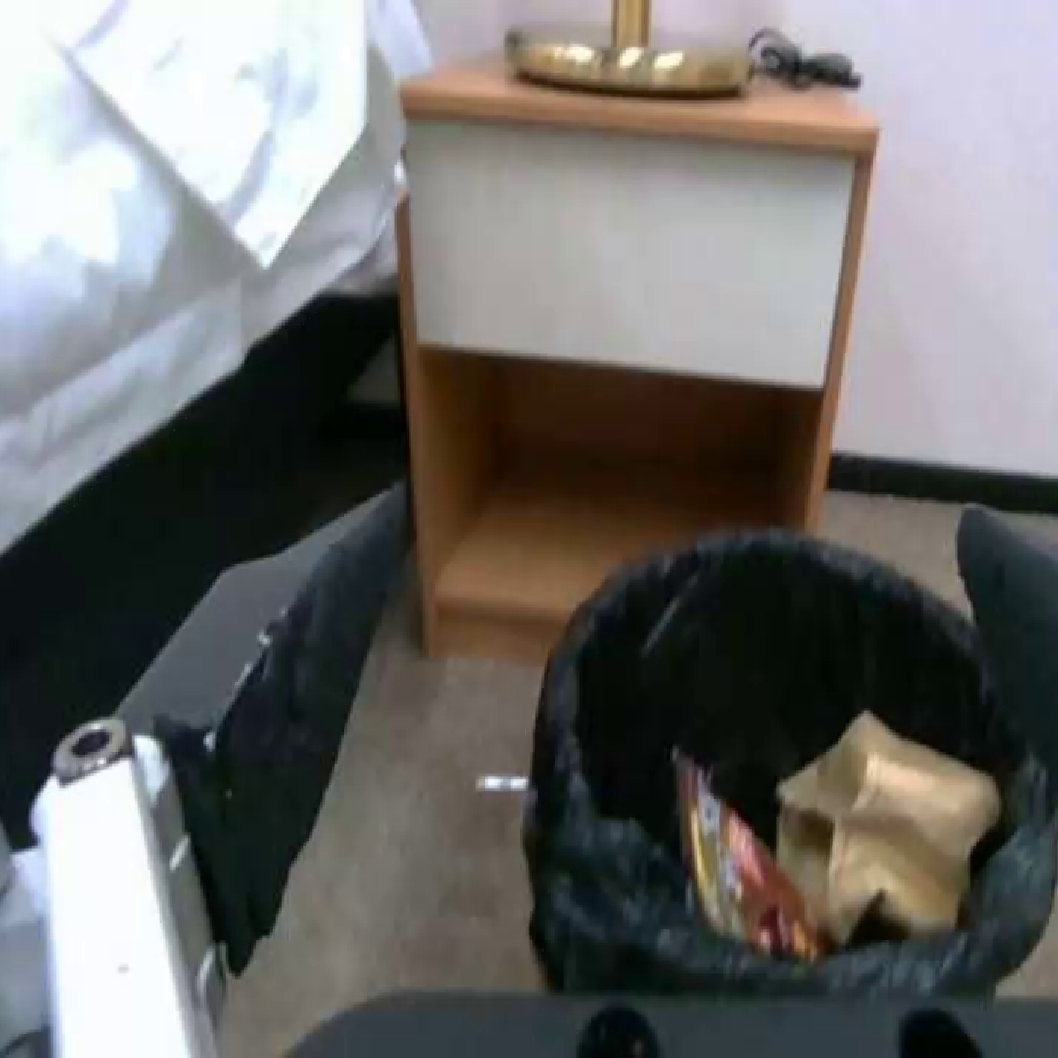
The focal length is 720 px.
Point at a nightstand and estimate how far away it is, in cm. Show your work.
Location: (628, 269)
Edges: (405, 354), (840, 380)
Size in pixels = √((840 − 405)² + (380 − 354)²) = 436 px
True size ≈ 39.3 cm
Distance = focal length × true size ÷ size in pixels = 720 × 39.3 ÷ 436 = 64.9 cm
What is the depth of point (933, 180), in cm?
91.8
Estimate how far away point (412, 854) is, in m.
0.62
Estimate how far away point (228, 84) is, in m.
0.37
